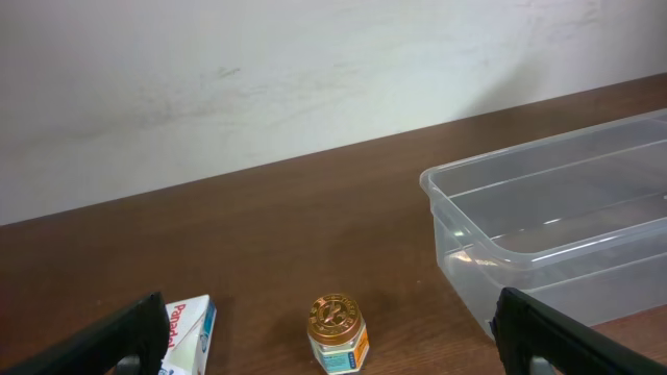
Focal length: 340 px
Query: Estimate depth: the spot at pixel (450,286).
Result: Close to 12.2 in.
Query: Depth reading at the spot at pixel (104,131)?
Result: Maybe 21.8 in.
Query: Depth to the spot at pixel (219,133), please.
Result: I'd say 23.2 in.
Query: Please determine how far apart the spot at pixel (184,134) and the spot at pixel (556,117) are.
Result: Looks like 25.6 in.
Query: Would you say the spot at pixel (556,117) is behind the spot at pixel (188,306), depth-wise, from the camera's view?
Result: Yes
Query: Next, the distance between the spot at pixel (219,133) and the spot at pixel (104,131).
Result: Roughly 7.2 in.
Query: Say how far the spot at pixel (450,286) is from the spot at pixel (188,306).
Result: Around 9.4 in.
